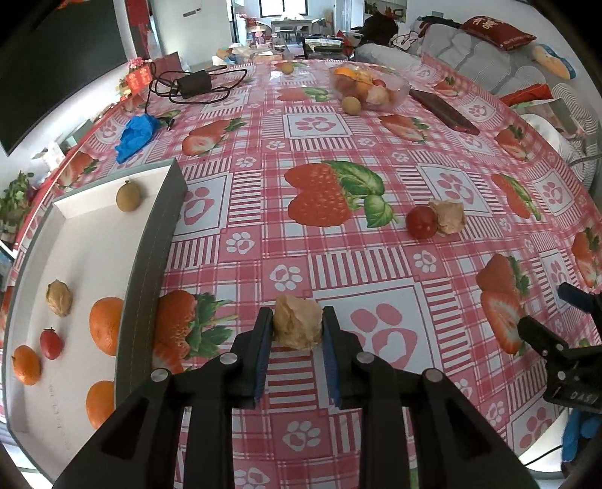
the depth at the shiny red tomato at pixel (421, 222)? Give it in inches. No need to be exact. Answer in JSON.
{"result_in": 6}
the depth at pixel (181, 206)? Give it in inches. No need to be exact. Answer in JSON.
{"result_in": 7}
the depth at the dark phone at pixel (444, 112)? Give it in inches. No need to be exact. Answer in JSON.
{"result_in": 11}
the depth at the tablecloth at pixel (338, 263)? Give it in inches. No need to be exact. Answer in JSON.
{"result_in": 6}
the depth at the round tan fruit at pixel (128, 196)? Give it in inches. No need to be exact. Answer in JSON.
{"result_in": 6}
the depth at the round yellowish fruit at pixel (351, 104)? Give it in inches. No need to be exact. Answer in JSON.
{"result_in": 10}
